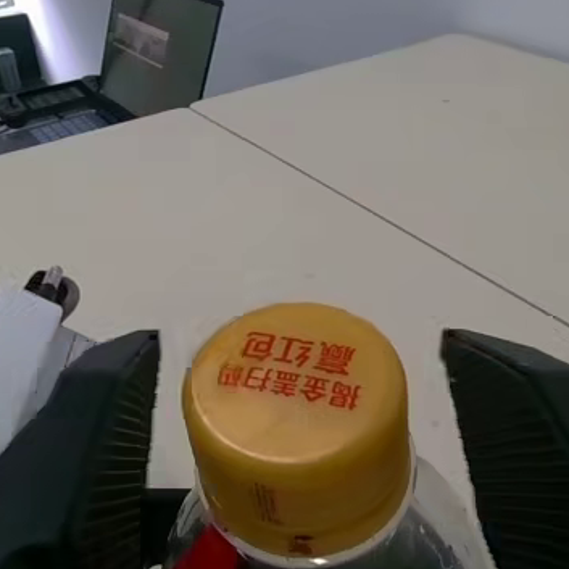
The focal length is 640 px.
### If the picture loses rows of pixels from its bottom, does the bottle seen at (x=328, y=555) outlast the yellow cap seen at (x=295, y=394)? Answer in JSON.
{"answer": "no"}

### Trimming the image from the bottom edge upward, which of the bottle seen at (x=328, y=555) or the yellow cap seen at (x=295, y=394) stays visible longer? Answer in JSON.
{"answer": "the yellow cap"}

